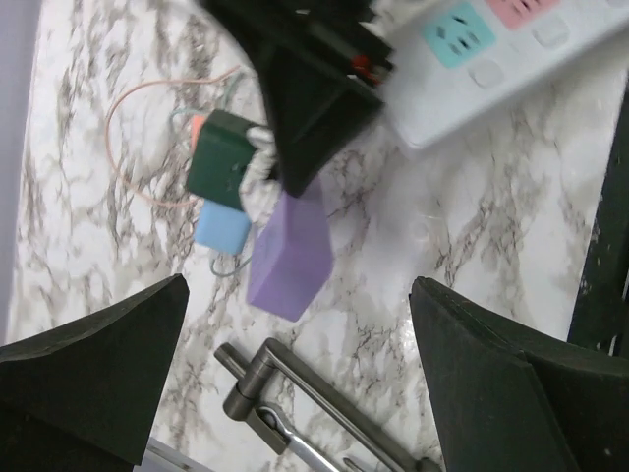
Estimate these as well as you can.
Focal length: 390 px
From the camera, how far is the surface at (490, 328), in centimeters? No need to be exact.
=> 9 cm, roughly.
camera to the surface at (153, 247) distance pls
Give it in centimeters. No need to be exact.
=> About 46 cm from the camera.
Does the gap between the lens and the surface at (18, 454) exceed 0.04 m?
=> yes
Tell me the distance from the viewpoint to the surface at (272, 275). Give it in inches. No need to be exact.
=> About 8 in from the camera.
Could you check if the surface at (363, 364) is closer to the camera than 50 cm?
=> yes
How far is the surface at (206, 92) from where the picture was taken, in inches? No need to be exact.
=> I'd say 17 in.
